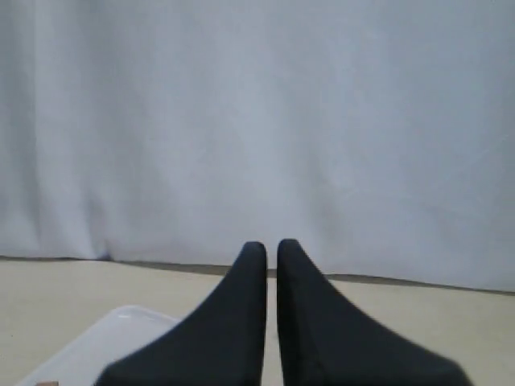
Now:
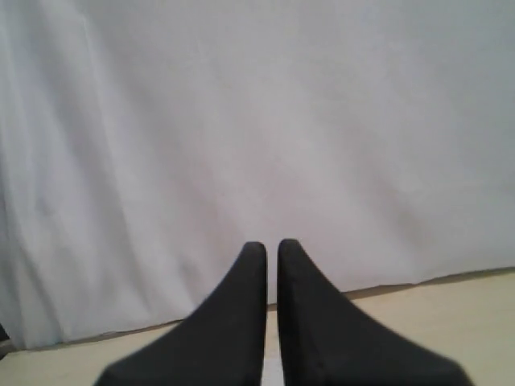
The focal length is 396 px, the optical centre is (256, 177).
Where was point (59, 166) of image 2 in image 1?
out of view
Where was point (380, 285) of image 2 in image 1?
hidden
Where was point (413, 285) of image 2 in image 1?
hidden
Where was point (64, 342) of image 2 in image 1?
out of view
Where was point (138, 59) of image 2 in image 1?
out of view
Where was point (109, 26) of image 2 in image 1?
out of view
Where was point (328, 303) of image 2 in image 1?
on the gripper
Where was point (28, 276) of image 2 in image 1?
out of view
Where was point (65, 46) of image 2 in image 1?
out of view
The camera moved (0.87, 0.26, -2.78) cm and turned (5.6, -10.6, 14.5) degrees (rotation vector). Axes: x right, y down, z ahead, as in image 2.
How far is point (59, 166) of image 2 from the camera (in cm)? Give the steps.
Same point in image 1: out of view, so can't triangulate
Estimated depth ≈ 68.4 cm
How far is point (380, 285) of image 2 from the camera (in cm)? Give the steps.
Same point in image 1: hidden, so can't triangulate
Estimated depth ≈ 68.9 cm
